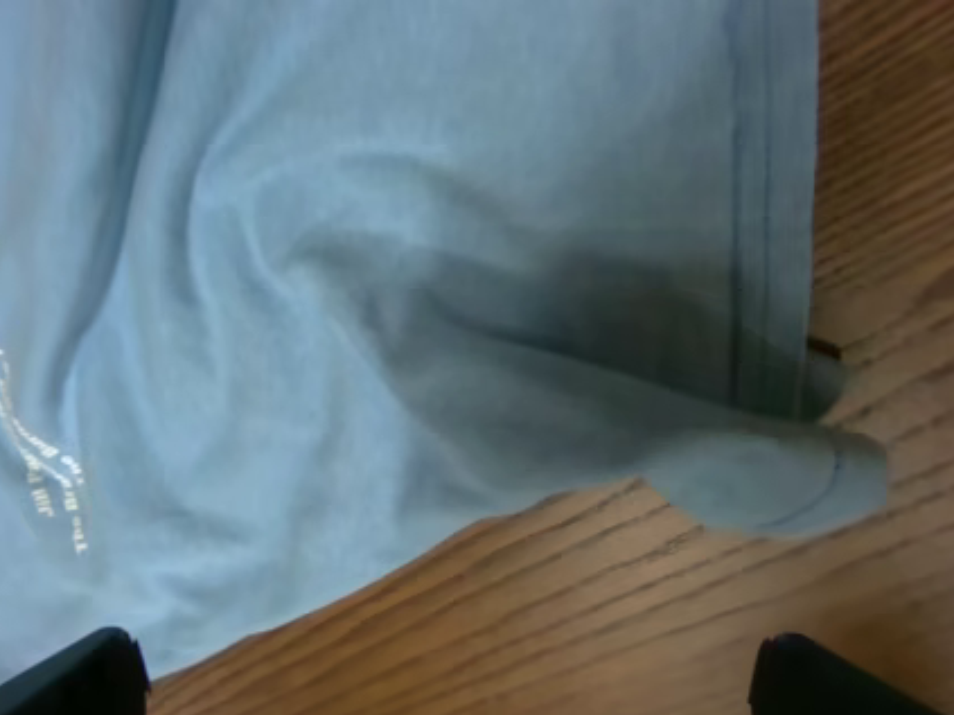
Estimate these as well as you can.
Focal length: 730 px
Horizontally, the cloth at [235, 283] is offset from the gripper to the left.
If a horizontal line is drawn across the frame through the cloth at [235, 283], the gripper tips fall below it.
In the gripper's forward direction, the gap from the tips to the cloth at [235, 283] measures 11.8 cm.
